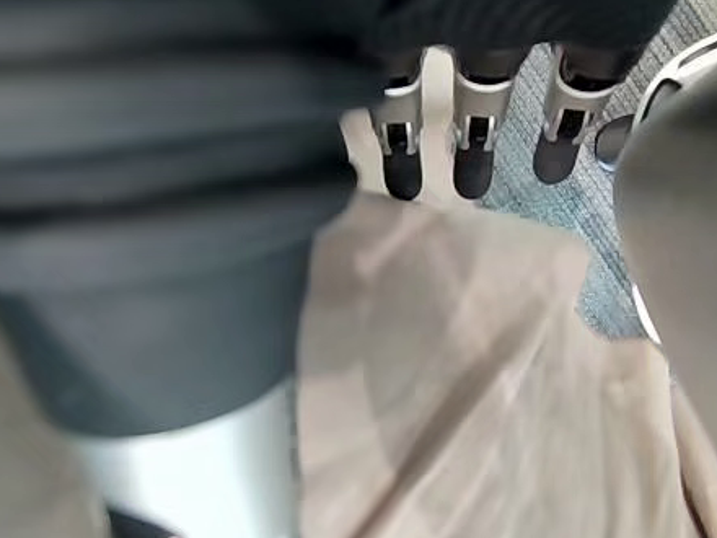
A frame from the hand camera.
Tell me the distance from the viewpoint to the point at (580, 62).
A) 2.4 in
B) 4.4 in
B
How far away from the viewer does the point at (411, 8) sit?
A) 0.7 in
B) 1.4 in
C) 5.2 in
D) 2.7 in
D
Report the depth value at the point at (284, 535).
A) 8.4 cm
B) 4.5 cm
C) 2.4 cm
A
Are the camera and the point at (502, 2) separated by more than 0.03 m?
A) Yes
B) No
A
